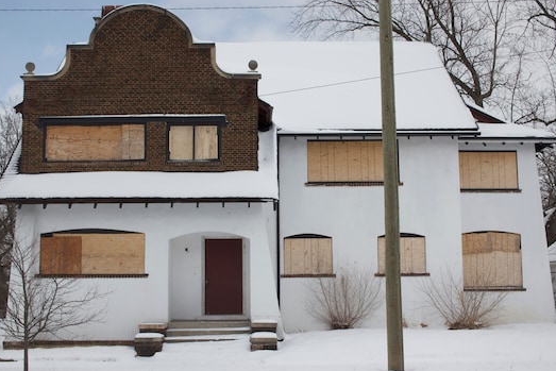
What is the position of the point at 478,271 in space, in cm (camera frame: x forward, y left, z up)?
(2171, -644, -276)

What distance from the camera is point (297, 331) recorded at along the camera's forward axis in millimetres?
20496

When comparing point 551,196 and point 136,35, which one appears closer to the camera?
point 136,35

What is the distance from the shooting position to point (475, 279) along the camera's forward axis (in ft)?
71.2

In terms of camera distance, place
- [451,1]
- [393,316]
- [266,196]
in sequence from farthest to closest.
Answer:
[451,1] > [266,196] > [393,316]

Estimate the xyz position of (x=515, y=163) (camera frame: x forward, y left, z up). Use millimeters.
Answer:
(22364, -7803, 734)

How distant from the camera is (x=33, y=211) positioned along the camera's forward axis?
722 inches

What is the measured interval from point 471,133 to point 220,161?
7.92m

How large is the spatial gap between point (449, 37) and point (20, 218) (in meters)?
23.0

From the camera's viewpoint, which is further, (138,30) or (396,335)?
(138,30)

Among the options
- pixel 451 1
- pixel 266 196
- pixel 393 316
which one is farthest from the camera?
pixel 451 1

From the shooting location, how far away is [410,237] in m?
21.1

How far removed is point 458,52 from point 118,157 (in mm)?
20310

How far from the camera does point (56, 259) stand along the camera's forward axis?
60.0ft

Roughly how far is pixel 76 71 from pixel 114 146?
233 cm

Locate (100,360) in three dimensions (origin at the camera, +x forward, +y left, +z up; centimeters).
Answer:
(1615, 424, -419)

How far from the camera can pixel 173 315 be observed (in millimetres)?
19286

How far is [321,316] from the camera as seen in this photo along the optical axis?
20.5 m

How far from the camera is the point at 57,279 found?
59.3ft

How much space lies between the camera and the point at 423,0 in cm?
3463

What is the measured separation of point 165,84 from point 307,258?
677 centimetres

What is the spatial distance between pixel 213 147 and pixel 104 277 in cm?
460

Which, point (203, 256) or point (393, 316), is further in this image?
point (203, 256)
